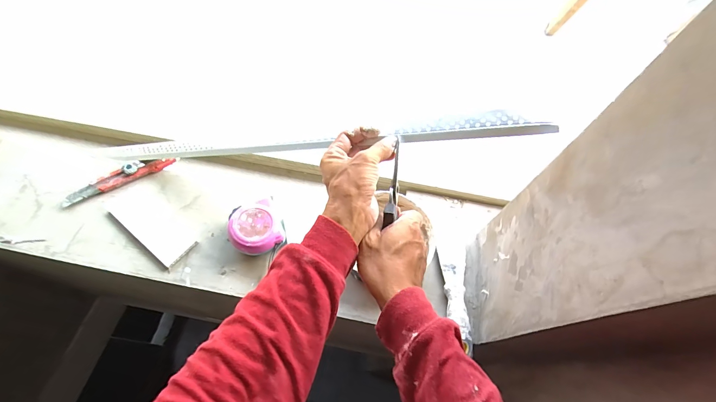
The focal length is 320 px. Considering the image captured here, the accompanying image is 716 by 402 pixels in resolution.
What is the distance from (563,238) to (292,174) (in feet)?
2.16

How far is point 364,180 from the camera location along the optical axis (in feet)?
1.07

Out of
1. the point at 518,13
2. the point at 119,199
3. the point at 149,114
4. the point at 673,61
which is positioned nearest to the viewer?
the point at 673,61

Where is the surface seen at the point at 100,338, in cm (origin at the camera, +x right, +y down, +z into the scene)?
(-81.6, 43.5, 101.6)

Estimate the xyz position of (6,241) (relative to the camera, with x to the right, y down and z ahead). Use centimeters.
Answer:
(-54.4, 6.3, 49.7)

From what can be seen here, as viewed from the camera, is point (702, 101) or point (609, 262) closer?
point (702, 101)

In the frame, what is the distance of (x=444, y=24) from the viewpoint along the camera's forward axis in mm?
1559

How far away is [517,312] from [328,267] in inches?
9.14

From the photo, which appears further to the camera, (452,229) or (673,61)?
(452,229)

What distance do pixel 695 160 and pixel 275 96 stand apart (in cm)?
147.5

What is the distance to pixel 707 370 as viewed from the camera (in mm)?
243

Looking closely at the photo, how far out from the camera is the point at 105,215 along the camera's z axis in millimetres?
517

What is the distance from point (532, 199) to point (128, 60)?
4.075 feet

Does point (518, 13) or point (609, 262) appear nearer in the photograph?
point (609, 262)

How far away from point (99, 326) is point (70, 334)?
9.9cm

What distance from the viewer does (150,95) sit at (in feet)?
3.59

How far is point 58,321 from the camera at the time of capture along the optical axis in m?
0.85

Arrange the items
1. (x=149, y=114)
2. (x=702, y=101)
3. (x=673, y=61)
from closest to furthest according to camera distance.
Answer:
(x=702, y=101) < (x=673, y=61) < (x=149, y=114)

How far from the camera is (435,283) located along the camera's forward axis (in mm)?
491

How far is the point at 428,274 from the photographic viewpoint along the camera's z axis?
0.50 metres

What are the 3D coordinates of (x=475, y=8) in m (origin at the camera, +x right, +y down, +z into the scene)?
(0.546, -0.890, 1.486)

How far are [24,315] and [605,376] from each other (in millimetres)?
1136

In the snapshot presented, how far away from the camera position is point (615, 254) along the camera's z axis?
0.811 ft
